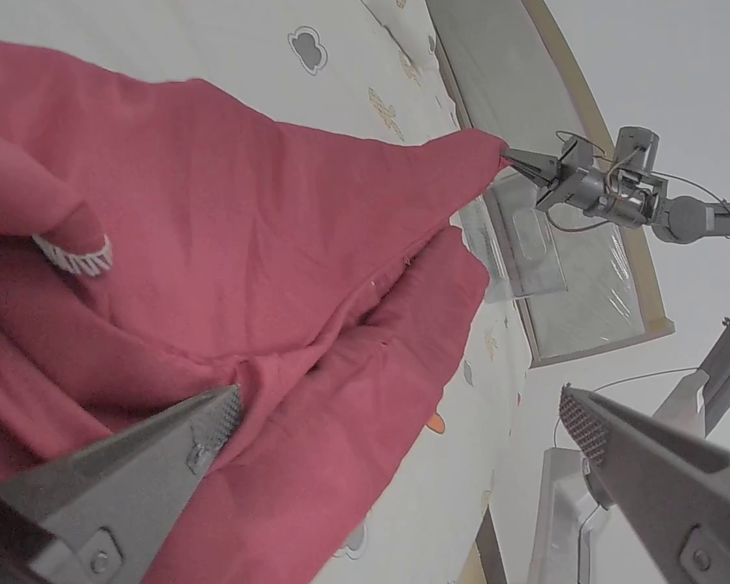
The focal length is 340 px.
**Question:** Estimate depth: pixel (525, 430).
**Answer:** approx. 653 mm

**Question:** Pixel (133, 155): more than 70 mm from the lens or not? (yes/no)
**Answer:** yes

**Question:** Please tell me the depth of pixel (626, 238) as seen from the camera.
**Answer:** approx. 771 mm

